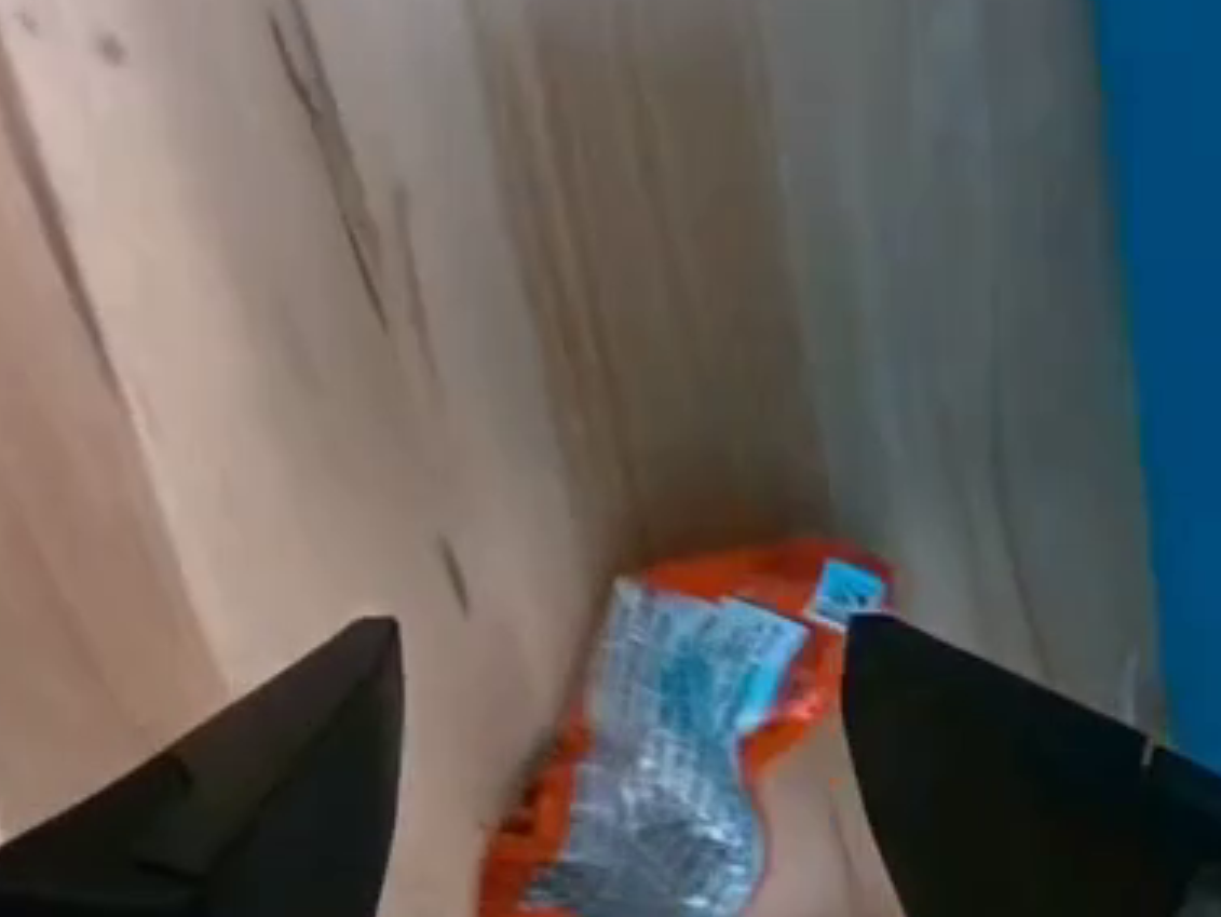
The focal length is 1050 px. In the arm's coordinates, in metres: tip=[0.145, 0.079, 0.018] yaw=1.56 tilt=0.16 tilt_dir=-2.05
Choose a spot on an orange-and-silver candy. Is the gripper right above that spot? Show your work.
Orange-and-silver candy: pixel (655, 779)
Where the gripper would land: (649, 592)
Error right in the picture ≈ 0.002 m
Error up in the picture ≈ -0.022 m
Picture right, in the arm's axes = (cos(yaw), sin(yaw)) = (cos(1.56), sin(1.56)) = (0.011, 1.000)
Picture up, in the arm's axes = (-sin(yaw), cos(yaw)) = (-1.000, 0.011)
Move = error right × picture right + error up × picture up = 0.002 × (0.011, 1.000) + (-0.022) × (-1.000, 0.011) = (0.022, 0.002) m
Target = tip + move = (0.145, 0.079) + (0.022, 0.002) = (0.167, 0.081) m
Distance to move = √(0.022² + 0.002²) = 0.022 m
Lined up (within 0.02 m)? 0.022 ≥ 0.02, so no
